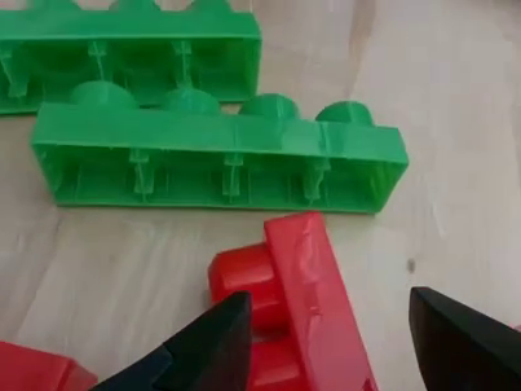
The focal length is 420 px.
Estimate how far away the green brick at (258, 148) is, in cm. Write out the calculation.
Real size: about 12.1 cm
Opposite edges: (32, 142), (405, 152)
Apparent size = sqrt((405 - 32)^2 + (152 - 142)^2) = 373 px
Depth = focal length * real size / apparent size = 420 * 12.1 / 373 = 13.6 cm
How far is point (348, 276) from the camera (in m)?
0.159
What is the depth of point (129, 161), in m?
0.137
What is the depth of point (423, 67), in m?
0.225
